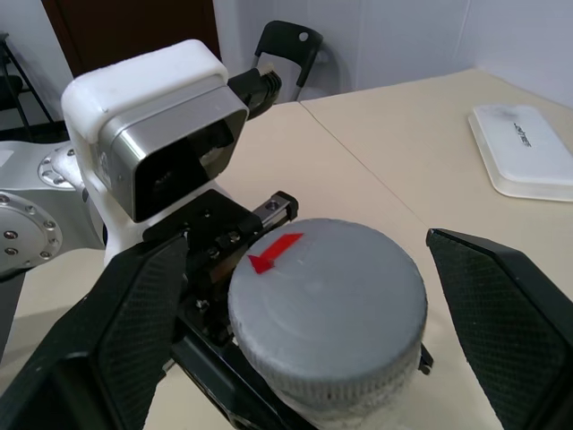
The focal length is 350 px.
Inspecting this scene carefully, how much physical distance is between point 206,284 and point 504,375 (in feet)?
0.293

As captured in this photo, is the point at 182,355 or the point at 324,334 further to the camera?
the point at 182,355

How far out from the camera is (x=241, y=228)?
138 millimetres

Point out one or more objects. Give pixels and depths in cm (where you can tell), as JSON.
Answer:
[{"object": "black chair", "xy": [292, 45]}, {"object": "lid", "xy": [326, 300], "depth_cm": 8.0}]

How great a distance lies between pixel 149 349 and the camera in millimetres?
72

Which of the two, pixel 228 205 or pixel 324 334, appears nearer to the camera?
pixel 324 334

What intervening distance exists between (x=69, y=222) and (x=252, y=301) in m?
0.144

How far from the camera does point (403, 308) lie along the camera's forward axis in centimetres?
8.2

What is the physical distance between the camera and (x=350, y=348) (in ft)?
0.238

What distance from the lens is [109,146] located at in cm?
9.4

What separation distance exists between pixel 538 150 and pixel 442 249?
0.470 meters

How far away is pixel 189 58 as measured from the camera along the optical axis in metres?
0.103

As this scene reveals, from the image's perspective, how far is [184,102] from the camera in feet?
0.325

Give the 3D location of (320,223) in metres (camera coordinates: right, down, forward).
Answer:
(0.012, 0.003, 0.100)

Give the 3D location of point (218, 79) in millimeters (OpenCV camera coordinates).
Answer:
(-18, -39, 105)

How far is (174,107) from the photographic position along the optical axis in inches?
3.83

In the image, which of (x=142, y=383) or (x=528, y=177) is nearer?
(x=142, y=383)
